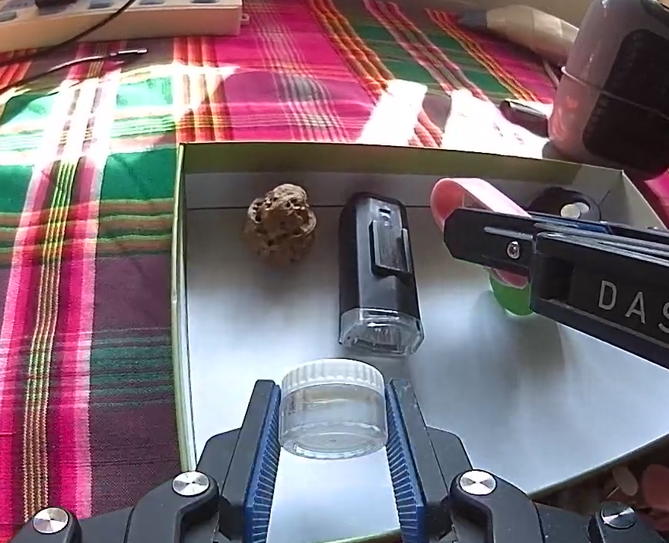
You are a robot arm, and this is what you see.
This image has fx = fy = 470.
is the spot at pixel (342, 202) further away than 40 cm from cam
no

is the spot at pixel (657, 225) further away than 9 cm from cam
yes

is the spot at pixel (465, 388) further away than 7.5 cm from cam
yes

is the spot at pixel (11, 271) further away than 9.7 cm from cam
yes

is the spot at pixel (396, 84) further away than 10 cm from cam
yes

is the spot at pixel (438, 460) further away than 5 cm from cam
yes

